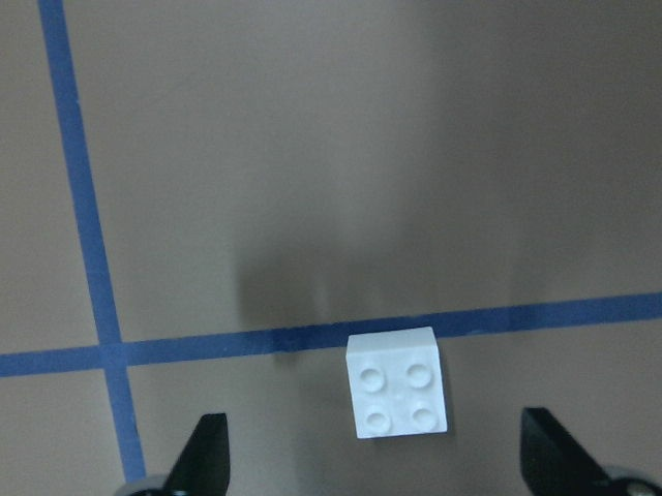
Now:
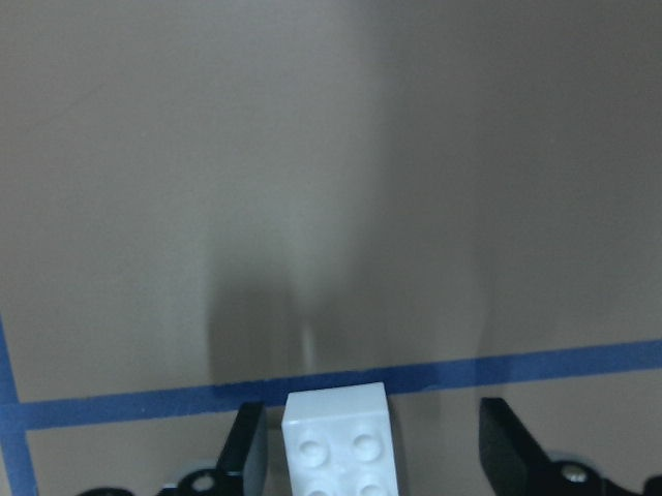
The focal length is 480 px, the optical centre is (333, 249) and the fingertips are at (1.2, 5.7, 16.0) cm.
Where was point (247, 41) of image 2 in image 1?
[316, 31]
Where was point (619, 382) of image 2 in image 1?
[650, 330]
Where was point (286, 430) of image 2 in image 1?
[348, 360]
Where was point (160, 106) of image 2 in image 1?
[242, 89]
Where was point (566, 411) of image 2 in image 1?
[600, 356]
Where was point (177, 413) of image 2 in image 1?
[254, 352]
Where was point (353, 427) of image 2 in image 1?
[407, 358]
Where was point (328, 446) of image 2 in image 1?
[385, 375]
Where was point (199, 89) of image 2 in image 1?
[274, 74]
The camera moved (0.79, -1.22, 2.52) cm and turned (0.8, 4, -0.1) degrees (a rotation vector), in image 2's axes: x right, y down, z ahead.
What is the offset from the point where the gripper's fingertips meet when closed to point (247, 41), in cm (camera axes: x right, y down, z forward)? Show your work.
In image 1: (316, 31)
Lens distortion: small
Corrected for the turn = (316, 31) rotated by (-0.8, -4, 0.1) degrees = (283, 38)
Shift in x = 283 - 247 = 36 px
Pixels from centre = 283 - 333 = -50 px
Depth = (focal length * move right - pixels from centre * move ahead) / shift = (480 * 0.79 - (-50) * 2.52) / 36 = (379.2 - (-126)) / 36 = 505.2 / 36 = 14.0 cm
Right of the camera = (x - centre x) * depth / focal length = (247 - 333) * 14.0 / 480 = -2.5 cm
Down from the camera = (y - centre y) * depth / focal length = (41 - 249) * 14.0 / 480 = -6.1 cm
Offset = (right, down, depth) - fingertips = (-2.5, -6.1, 14.0) - (1.2, 5.7, 16.0) = (-3.7, -11.8, -2.0) cm
Would closing now pinch that exact spot? no
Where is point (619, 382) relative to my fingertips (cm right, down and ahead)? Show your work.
In image 1: (650, 330)
Lens distortion: small
Corrected for the turn = (650, 330) rotated by (-0.8, -4, 0.1) degrees = (604, 334)
Shift in y = 334 - 382 = -48 px
Pixels from centre = 334 - 249 = 85 px
Depth = (focal length * move down - pixels from centre * move ahead) / shift = (480 * (-1.22) - 85 * 2.52) / (-48) = (-585.6 - 214.2) / (-48) = -799.8 / (-48) = 16.7 cm
Right of the camera = (x - centre x) * depth / focal length = (619 - 333) * 16.7 / 480 = 10.0 cm
Down from the camera = (y - centre y) * depth / focal length = (382 - 249) * 16.7 / 480 = 4.6 cm
Offset = (right, down, depth) - fingertips = (10.0, 4.6, 16.7) - (1.2, 5.7, 16.0) = (8.8, -1.1, 0.7) cm
Would closing now pinch that exact spot? no
